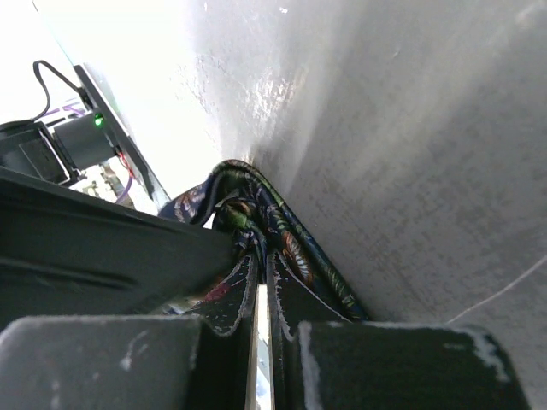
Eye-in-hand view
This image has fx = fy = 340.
Q: Estimate the distance between the camera and the point at (x=467, y=294). I need it in centimeters.
A: Somewhere near 7.0 cm.
Q: What is the Euclidean distance between the point at (x=145, y=72) and the point at (x=467, y=294)? I need it in centimeters.
A: Somewhere around 19.3 cm.
Q: What's the z-distance of the point at (x=366, y=254) from the camera? I need it in centimeters.
A: It's 9.4 cm away.
